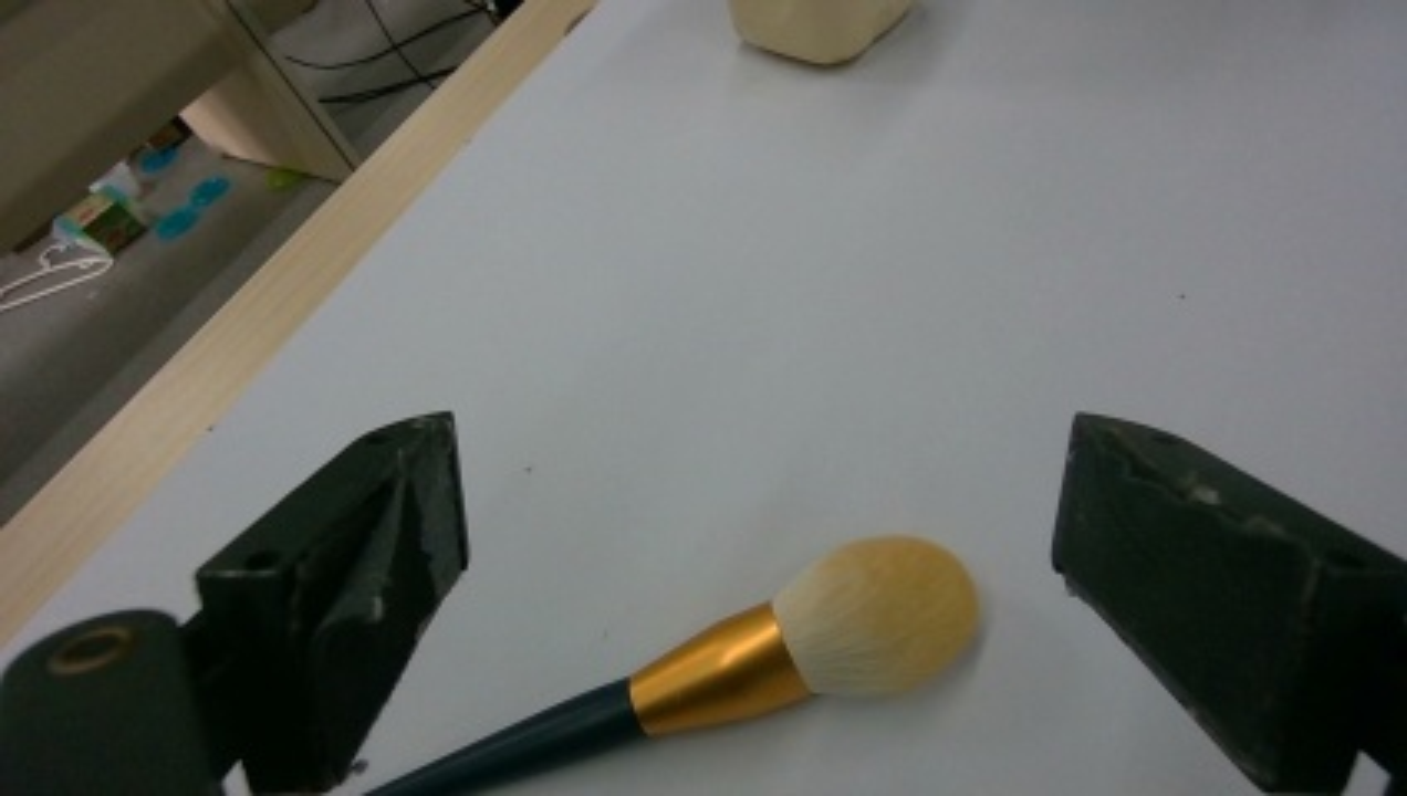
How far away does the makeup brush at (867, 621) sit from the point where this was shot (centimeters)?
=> 18.5 centimeters
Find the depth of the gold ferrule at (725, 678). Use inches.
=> 7.6 inches
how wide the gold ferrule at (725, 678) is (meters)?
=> 0.023 meters
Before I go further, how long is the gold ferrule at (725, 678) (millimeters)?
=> 45 millimeters
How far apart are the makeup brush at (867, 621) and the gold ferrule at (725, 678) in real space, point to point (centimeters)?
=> 4.1 centimeters
